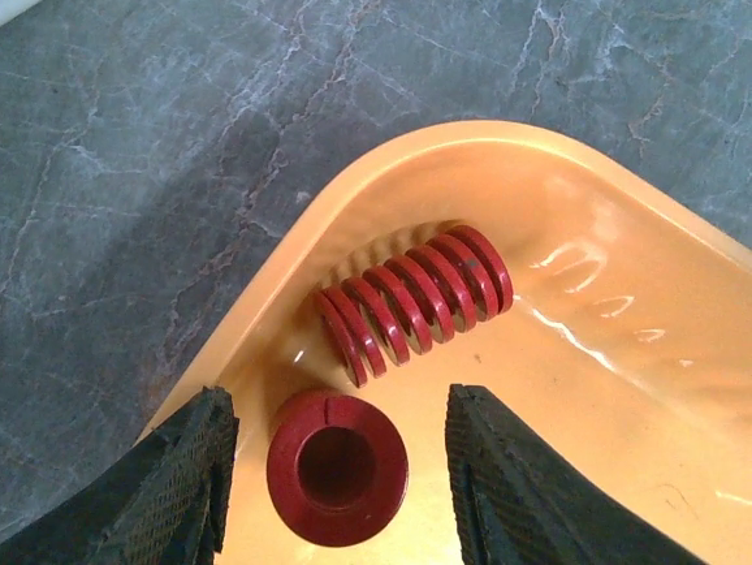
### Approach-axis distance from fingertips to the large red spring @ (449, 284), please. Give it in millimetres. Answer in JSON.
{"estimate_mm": 46}

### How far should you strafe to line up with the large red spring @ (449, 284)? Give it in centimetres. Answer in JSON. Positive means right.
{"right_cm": 2.7}

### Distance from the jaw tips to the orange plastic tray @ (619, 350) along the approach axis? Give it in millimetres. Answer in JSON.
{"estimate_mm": 65}

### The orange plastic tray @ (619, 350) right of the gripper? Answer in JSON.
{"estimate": true}

